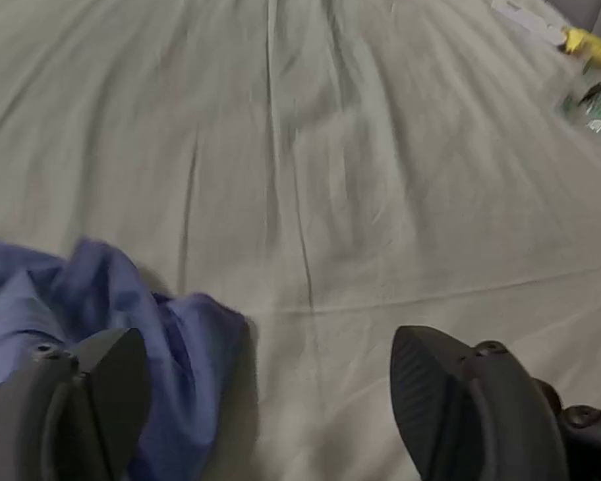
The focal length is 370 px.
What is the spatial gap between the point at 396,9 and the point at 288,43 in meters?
0.203

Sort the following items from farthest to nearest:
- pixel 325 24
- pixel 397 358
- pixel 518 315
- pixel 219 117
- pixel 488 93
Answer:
1. pixel 325 24
2. pixel 488 93
3. pixel 219 117
4. pixel 518 315
5. pixel 397 358

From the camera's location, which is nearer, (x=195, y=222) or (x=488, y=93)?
(x=195, y=222)

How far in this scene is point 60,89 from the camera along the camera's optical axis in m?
0.287

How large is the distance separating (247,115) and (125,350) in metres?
0.236

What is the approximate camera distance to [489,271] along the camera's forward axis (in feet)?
0.783

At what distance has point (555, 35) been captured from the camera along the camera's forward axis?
0.458 metres

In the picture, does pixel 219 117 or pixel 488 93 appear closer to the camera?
pixel 219 117

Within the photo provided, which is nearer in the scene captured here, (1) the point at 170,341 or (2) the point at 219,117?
(1) the point at 170,341

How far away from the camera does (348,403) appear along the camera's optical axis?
0.618ft

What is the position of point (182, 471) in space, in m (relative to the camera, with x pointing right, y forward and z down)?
(-0.052, 0.152, 0.112)

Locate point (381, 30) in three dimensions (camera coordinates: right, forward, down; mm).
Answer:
(104, 399, -250)

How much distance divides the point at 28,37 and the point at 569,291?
2.039 ft

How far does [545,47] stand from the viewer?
0.440 m

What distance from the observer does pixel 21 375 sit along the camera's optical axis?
0.218 feet

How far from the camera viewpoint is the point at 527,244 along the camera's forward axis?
25.3cm

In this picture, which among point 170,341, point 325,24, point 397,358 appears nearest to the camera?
point 397,358

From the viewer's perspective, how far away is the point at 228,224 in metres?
0.236

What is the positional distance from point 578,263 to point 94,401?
0.319 metres

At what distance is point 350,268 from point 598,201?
0.264 metres

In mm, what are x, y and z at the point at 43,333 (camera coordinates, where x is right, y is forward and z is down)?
(-121, 151, 51)

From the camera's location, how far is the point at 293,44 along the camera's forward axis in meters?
0.361

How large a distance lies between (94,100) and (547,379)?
1.356ft
